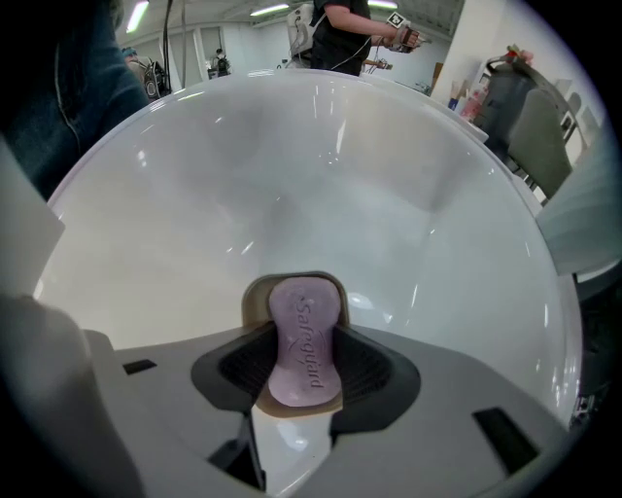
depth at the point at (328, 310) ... 9.5 cm
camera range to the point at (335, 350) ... 9.5 cm
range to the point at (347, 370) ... 8.2 cm
